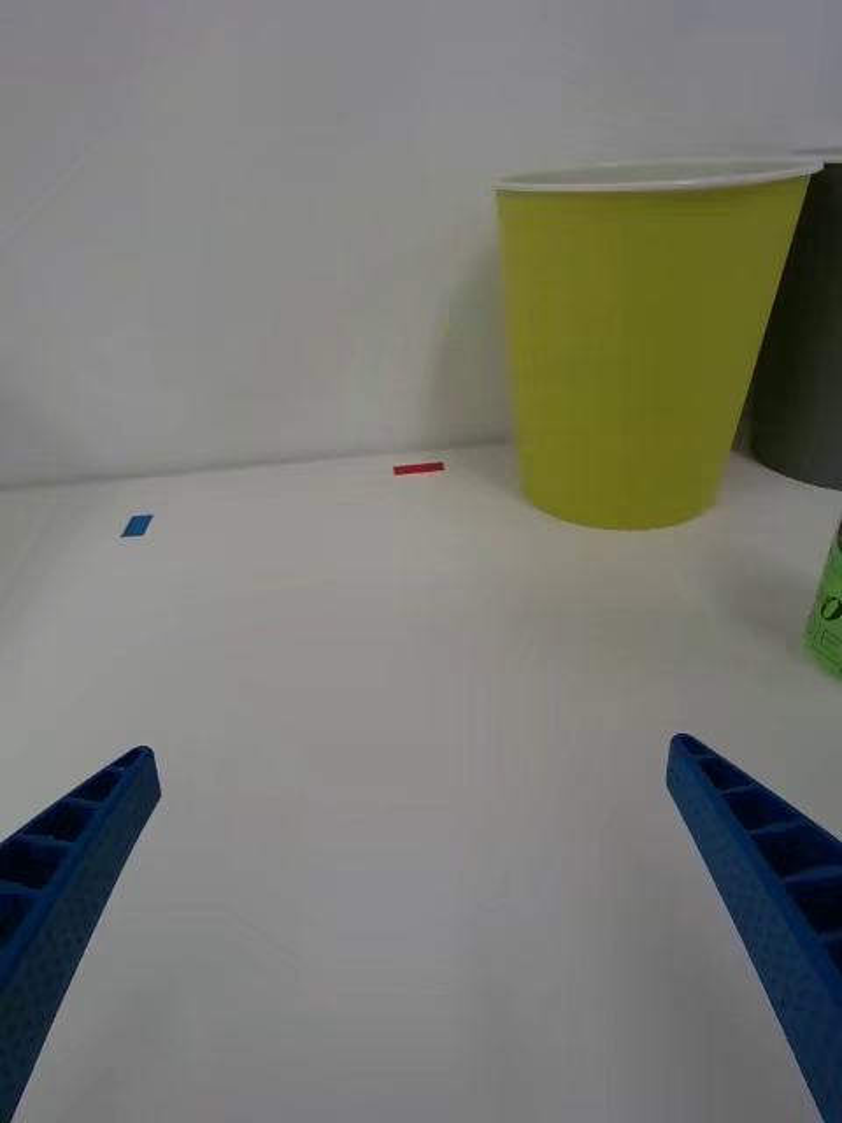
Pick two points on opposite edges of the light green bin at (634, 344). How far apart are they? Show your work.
Real size: about 27.6 cm
Opposite edges: (667, 164), (692, 517)
Size in pixels = sqrt((692 - 667)^2 + (517 - 164)^2) = 354 px
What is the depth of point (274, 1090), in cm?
21.2
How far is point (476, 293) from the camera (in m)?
0.590
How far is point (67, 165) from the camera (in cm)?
51.4
